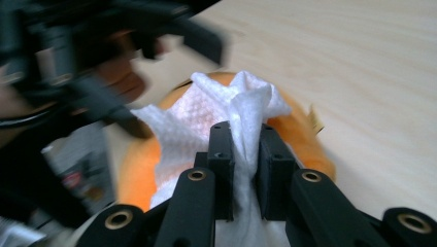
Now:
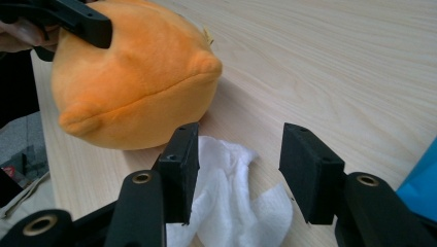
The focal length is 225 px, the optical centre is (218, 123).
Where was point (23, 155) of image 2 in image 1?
[87, 161]
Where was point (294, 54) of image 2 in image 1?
[397, 82]
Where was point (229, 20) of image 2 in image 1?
[300, 37]
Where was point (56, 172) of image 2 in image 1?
hidden
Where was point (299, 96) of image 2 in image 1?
[419, 145]
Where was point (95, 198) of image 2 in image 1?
out of view
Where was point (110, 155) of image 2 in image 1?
hidden
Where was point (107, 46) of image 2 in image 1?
moved
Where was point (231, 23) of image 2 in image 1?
[303, 41]
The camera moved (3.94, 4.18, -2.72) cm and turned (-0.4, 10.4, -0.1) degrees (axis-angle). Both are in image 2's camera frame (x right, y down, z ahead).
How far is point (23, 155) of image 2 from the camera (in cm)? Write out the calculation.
Match in image 1: (87, 161)
Lens distortion: small
With the camera's turn undone = (87, 161) rotated by (0.4, -10.4, 0.1) degrees = (25, 164)
Parallax in y = 164 − 155 = 9 px, too small to triangulate
Depth by eye ≈ 127.6 cm
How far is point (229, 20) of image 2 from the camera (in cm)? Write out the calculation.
Match in image 1: (300, 37)
Lens distortion: small
With the camera's turn undone = (300, 37) rotated by (0.4, -10.4, 0.1) degrees = (256, 39)
Parallax in x = 256 − 229 = 27 px
Pixels from centre = 256 − 218 = 38 px
Depth = (focal length × move right − pixels from centre × move ahead) / parallax = (225 × 3.94 − 38 × (-2.72)) / 27 = (886.5 − (-103.36)) / 27 = 989.86 / 27 = 36.7 cm
